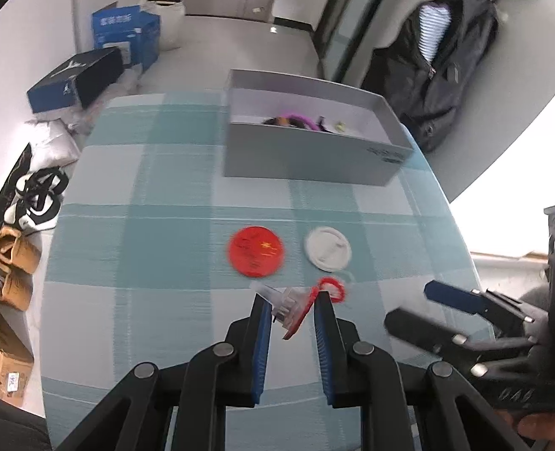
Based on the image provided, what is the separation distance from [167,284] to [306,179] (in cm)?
16.3

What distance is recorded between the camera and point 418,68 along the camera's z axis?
376 mm

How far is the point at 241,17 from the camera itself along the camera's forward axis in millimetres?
1751

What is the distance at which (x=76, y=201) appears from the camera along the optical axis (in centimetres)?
18.5

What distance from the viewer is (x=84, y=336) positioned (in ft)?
0.450

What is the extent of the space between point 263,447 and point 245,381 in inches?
4.74

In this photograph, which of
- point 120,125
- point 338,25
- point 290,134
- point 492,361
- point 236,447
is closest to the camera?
point 492,361

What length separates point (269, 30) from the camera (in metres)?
1.671

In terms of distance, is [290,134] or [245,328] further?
[290,134]

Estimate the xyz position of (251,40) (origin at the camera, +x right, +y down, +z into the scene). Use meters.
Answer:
(-0.195, -1.293, 1.474)

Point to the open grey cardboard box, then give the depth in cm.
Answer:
(313,159), 23.1 cm

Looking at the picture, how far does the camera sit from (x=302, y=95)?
0.269 metres

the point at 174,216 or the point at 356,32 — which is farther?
the point at 356,32

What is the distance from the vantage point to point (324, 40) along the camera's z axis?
1.521 m

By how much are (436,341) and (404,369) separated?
0.207ft

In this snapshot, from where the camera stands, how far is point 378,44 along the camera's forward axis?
729mm

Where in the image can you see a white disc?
(327, 245)

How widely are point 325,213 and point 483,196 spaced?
0.449 meters

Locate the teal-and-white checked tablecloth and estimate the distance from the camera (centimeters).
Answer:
(164, 244), 19.0 centimeters

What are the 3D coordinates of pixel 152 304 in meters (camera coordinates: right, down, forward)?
(-0.090, 0.056, 0.165)

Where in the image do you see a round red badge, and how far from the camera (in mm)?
[254,249], 200 mm
